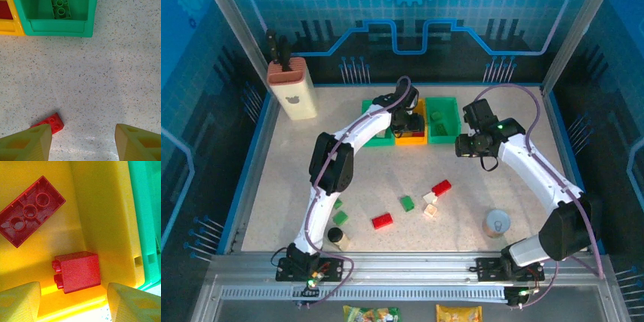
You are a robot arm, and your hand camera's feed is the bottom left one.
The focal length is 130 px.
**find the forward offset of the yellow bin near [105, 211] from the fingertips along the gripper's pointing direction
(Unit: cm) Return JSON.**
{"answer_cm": 3.6}

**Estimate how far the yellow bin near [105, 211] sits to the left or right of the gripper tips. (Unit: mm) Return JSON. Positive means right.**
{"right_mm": 25}

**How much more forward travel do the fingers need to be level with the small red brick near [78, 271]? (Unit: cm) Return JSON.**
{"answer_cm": 3.0}

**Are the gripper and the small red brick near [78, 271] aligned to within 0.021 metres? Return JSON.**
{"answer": true}

